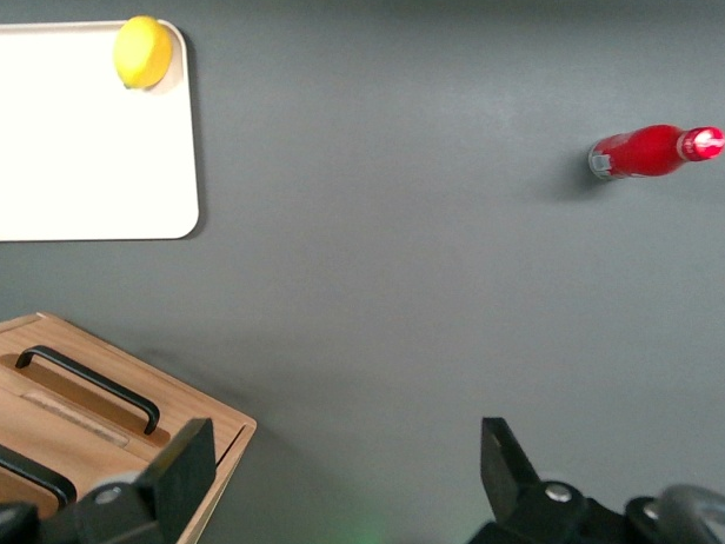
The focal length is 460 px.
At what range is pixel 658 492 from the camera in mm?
600

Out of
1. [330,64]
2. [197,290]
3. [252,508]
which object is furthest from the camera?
[252,508]

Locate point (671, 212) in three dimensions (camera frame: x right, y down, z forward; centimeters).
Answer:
(37.6, -7.2, 53.9)

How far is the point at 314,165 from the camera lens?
0.551 meters

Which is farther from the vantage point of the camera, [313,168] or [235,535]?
[235,535]

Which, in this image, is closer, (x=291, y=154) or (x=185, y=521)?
(x=185, y=521)

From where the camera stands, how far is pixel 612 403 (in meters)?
0.584

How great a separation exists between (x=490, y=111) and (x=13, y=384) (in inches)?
22.92

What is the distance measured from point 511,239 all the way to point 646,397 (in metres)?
0.278

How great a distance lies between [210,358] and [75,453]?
210 millimetres

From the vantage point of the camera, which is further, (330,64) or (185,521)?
(330,64)

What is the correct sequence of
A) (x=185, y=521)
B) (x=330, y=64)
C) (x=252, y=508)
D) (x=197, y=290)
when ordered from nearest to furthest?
(x=185, y=521), (x=330, y=64), (x=197, y=290), (x=252, y=508)

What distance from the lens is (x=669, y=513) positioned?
0.277 feet

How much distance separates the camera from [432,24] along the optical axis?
0.519m

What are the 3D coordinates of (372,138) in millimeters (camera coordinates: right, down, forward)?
(12, -160, 542)

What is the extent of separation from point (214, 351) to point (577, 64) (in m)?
0.569

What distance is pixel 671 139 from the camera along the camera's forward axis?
400mm

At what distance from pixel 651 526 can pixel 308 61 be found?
54.9 cm

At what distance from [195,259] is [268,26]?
0.965ft

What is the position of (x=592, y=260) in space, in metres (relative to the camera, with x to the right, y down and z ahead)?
(0.285, -0.014, 0.554)

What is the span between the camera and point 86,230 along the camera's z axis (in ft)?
1.888

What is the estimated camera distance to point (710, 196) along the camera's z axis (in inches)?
21.05

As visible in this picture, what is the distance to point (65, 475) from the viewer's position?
38.0cm
